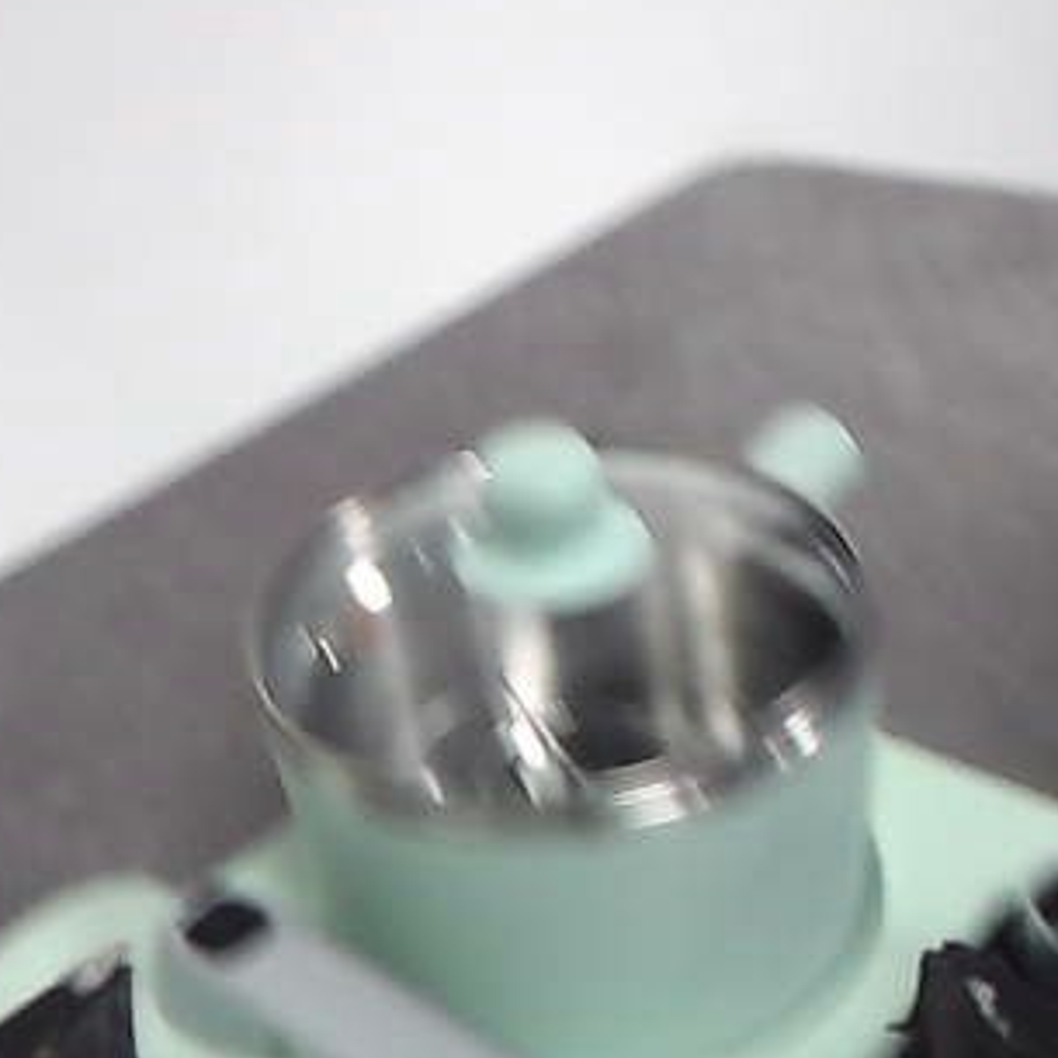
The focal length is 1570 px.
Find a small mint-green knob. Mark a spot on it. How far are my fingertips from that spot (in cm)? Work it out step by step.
Where the fingertips would meet: pixel (541, 1001), depth ≈ 12.3 cm
Small mint-green knob: pixel (560, 542), depth ≈ 37.6 cm
Ahead = object depth − fingertip depth = 37.6 − 12.3 = 25.3 cm
Right of the fingertips ≈ 0.7 cm
Down from the fingertips ≈ -4.9 cm
Distance = √(ahead² + right² + down²) = √(25.3² + 0.7² + (-4.9)²) = 25.8 cm
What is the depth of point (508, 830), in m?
0.34
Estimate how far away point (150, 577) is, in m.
0.72
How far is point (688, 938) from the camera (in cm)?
35.4
